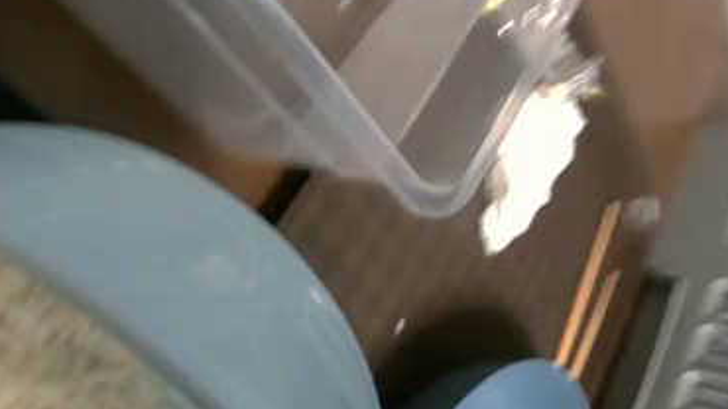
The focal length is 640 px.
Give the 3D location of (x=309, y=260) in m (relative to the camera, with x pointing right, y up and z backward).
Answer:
(-0.023, -0.024, -0.271)

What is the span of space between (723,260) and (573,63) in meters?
0.249

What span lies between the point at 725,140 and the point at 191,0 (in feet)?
1.757

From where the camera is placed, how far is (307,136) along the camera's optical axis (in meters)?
0.196

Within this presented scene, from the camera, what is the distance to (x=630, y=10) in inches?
18.10

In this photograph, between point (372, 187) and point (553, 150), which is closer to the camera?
point (372, 187)

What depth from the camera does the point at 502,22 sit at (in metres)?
0.223

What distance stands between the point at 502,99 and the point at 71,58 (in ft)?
0.439

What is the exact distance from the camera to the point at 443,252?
33.2 centimetres

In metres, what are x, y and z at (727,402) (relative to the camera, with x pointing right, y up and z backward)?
(0.256, -0.139, -0.436)

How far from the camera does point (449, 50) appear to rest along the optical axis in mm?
229

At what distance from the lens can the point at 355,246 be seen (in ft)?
0.944

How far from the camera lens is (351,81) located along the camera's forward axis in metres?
0.251

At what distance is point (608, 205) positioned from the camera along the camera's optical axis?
459 millimetres

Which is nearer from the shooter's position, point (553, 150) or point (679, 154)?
point (553, 150)

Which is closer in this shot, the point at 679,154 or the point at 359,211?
the point at 359,211

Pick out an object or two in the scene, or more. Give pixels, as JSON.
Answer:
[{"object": "bowl", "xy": [197, 293]}]

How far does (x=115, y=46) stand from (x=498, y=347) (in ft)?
0.884
